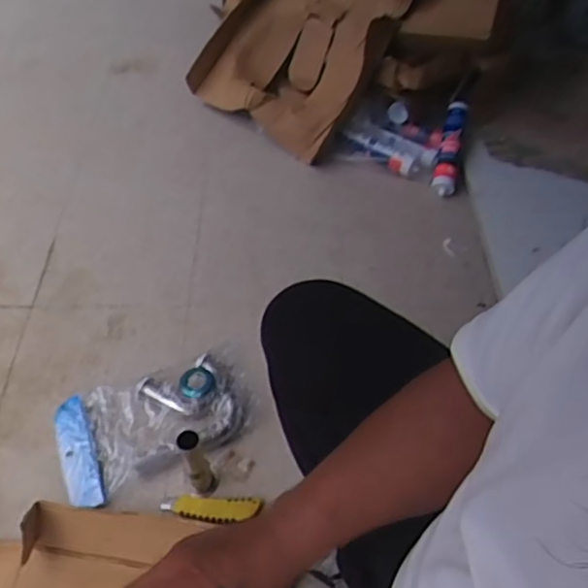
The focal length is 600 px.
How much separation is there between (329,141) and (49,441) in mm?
940

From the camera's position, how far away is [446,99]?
151.3 centimetres

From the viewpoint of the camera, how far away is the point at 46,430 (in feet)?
3.350

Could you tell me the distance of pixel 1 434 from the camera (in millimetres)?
1022

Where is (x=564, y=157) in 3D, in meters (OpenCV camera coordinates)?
(0.655, -0.330, 1.462)

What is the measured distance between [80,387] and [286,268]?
476 millimetres

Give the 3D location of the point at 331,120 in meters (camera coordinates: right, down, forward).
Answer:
(0.093, -0.430, 1.500)

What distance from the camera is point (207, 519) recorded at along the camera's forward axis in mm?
911

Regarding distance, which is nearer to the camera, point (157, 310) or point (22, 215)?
point (157, 310)

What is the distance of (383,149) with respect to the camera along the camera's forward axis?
1.492 meters

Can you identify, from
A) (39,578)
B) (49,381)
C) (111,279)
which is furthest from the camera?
(111,279)

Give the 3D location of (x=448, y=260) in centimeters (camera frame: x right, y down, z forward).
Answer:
(33.5, -7.2, 130.6)

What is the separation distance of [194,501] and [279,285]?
0.488 metres

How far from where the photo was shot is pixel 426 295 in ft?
4.116

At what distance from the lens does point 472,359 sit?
459 millimetres

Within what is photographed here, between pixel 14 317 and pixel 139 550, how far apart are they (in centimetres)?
55.8

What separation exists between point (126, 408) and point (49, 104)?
3.189 ft

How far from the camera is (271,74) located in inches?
67.36

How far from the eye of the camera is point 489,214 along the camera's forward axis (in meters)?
1.395

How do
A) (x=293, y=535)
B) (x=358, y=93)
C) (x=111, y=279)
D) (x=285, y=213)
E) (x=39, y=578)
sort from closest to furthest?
(x=293, y=535), (x=39, y=578), (x=111, y=279), (x=285, y=213), (x=358, y=93)

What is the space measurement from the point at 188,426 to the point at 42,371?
30.9 cm

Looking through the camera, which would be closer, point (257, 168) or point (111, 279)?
point (111, 279)

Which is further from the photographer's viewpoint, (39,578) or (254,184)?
(254,184)
